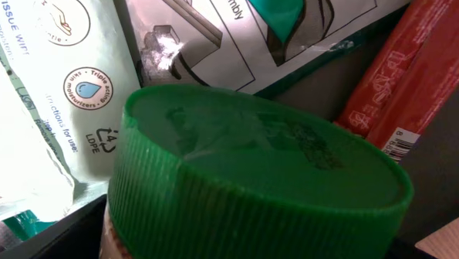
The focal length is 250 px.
Question: If you numbered the white tissue pack at column 35, row 97 and the red packet at column 405, row 81 from right to left, which would get number 1: the red packet at column 405, row 81 or the white tissue pack at column 35, row 97?
A) the red packet
B) the white tissue pack
Answer: A

Question: From the camera, which is not to the left of the other, the white tissue pack at column 35, row 97 or the red packet at column 405, row 81?
A) the white tissue pack
B) the red packet
Answer: B

